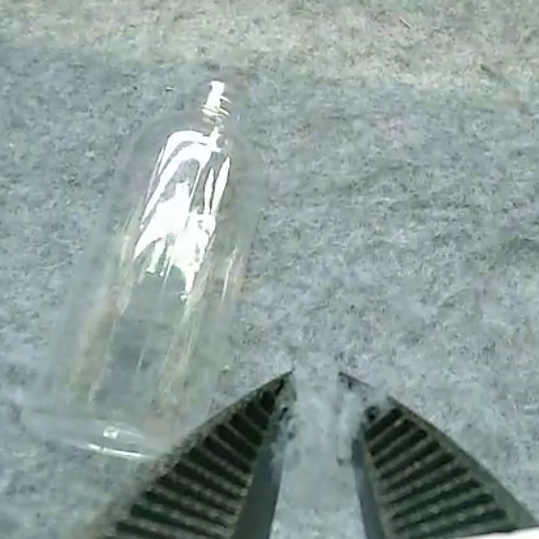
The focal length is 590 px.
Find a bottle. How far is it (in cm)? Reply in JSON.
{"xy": [140, 349], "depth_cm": 17.3}
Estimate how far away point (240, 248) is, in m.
0.189
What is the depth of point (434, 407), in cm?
17.2
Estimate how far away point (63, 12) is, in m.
0.225
